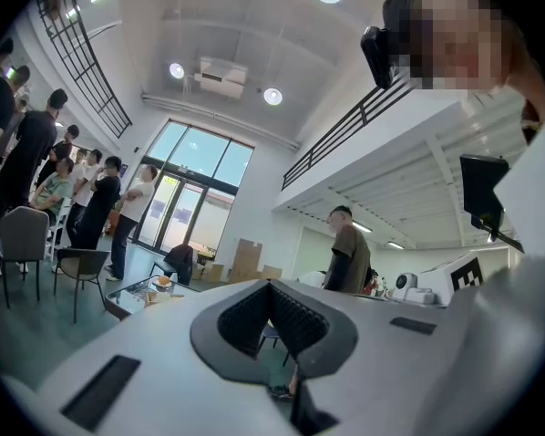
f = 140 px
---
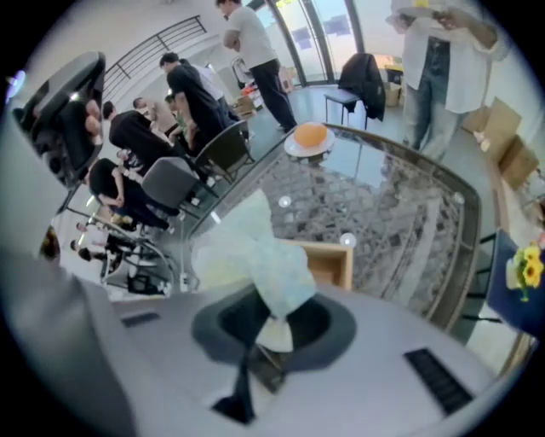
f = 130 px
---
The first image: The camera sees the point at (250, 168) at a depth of 4.27 metres.
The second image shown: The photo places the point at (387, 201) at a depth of 0.23 metres.
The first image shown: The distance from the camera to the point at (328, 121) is 2.98 metres.
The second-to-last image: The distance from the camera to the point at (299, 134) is 4.12 metres.
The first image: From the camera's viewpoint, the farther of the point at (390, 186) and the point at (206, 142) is the point at (206, 142).
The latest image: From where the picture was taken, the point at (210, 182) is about 1.83 metres away.
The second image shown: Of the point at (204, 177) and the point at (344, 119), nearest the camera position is the point at (344, 119).
